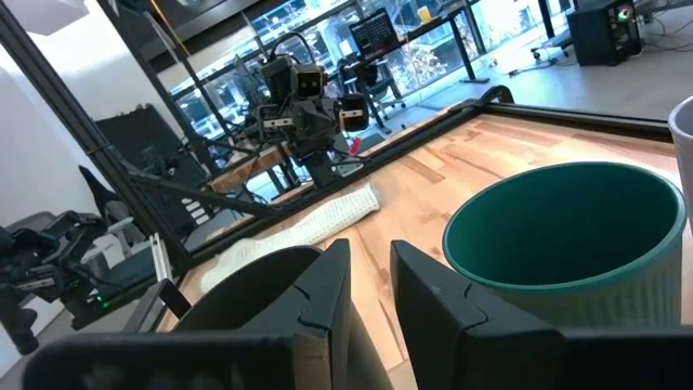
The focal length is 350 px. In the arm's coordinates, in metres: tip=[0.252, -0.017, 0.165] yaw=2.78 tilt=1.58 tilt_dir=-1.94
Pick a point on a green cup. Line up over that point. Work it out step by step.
Green cup: at (564, 237)
Where the gripper would land: below the image
Error right in the image ≈ 0.077 m
Error up in the image ≈ 0.057 m
Image right, in the arm's axes = (cos(yaw), sin(yaw)) = (cos(2.78), sin(2.78)) = (-0.935, 0.354)
Image up, in the arm's axes = (-sin(yaw), cos(yaw)) = (-0.354, -0.935)
Move = error right × image right + error up × image up = 0.077 × (-0.935, 0.354) + 0.057 × (-0.354, -0.935) = (-0.092, -0.026) m
Goal = tip + move = (0.252, -0.017) + (-0.092, -0.026) = (0.160, -0.043) m
Distance to move = √((-0.092)² + (-0.026)²) = 0.096 m
Lined up to begin with (within 0.02 m)? 0.096 ≥ 0.02, so no
